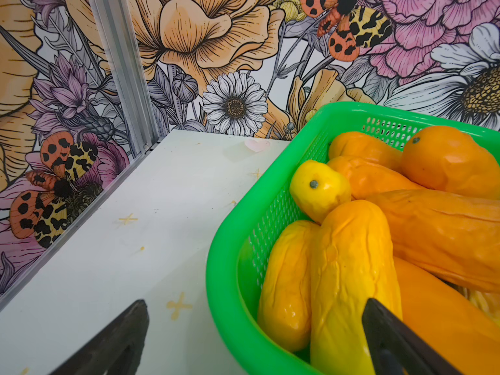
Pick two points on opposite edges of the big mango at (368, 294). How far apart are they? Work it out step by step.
True span: about 5.3 cm
Edge pixels: (311, 294), (399, 295)
Span in pixels = sqrt((399 - 311)^2 + (295 - 294)^2) = 88 px
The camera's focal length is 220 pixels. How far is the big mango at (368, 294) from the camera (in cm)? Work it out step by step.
Distance from the camera = focal length * true span / span in pixels = 220 * 5.3 / 88 = 13.2 cm
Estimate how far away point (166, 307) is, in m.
0.20
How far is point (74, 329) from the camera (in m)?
0.18
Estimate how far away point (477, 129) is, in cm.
29.4
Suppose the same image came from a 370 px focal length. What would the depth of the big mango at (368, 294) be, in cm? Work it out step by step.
Distance from the camera = focal length * true span / span in pixels = 370 * 5.3 / 88 = 22.3 cm
